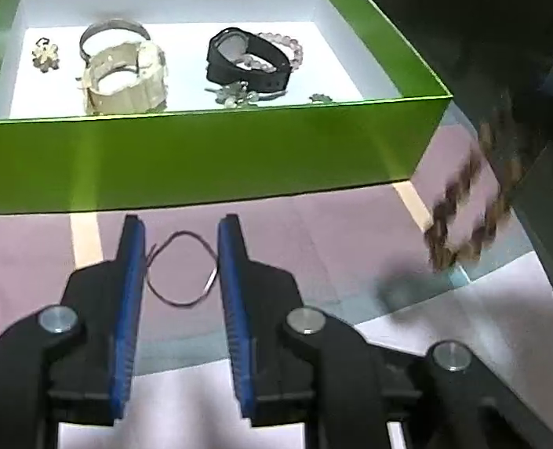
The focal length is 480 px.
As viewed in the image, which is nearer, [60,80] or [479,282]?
[479,282]

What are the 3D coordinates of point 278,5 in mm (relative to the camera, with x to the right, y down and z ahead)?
(6, -194, 402)

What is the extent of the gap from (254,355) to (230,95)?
27.6 centimetres

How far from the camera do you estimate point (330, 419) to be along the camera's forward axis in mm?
68

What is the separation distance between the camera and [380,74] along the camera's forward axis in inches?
13.48

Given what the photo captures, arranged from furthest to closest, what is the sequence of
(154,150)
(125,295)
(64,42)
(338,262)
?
(64,42)
(338,262)
(154,150)
(125,295)

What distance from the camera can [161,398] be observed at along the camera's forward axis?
21.1cm

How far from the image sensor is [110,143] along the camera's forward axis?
222 mm

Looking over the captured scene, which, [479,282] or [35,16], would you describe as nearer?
[479,282]

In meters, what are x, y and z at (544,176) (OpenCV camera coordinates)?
(0.534, -0.059, 0.846)

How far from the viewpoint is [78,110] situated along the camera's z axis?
0.31 metres

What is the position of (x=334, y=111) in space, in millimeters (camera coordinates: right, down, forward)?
(32, -59, 251)

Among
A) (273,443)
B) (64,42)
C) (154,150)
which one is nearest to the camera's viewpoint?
(273,443)

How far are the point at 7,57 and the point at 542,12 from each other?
0.89 metres

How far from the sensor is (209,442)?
204 millimetres

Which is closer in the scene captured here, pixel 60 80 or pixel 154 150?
pixel 154 150

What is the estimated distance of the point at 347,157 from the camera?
11.29 inches

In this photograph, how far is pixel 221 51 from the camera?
0.34 m

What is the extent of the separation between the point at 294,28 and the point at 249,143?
8.49 inches

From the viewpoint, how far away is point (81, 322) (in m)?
0.08

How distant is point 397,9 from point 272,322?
1.23 metres

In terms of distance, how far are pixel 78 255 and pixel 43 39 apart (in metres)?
0.18

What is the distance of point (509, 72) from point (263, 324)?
0.97 metres
